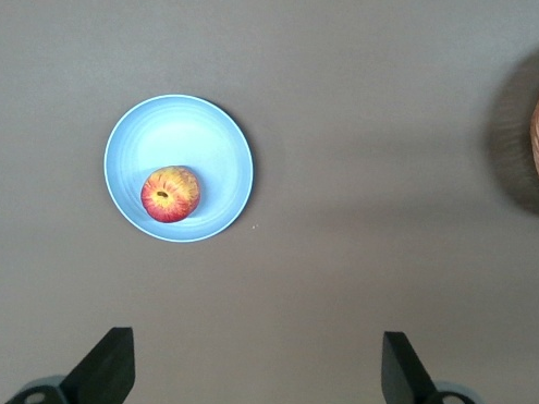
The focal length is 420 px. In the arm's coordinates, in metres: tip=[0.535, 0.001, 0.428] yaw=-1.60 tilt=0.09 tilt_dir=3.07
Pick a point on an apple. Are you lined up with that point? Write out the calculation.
Apple: pixel (171, 188)
Going straight down, the gripper lands at: (279, 185)
Offset right in the picture ≈ -0.133 m
Offset up in the picture ≈ 0.008 m
Picture right, in the arm's axes = (cos(yaw), sin(yaw)) = (cos(-1.60), sin(-1.60)) = (-0.029, -1.000)
Picture up, in the arm's axes = (-sin(yaw), cos(yaw)) = (1.000, -0.029)
Move = offset right × picture right + offset up × picture up = -0.133 × (-0.029, -1.000) + 0.008 × (1.000, -0.029) = (0.012, 0.133) m
New position = tip + move = (0.535, 0.001) + (0.012, 0.133) = (0.547, 0.134) m
Length of the move = √(0.012² + 0.133²) = 0.134 m
Lined up (within 0.02 m)? 0.134 ≥ 0.02, so no
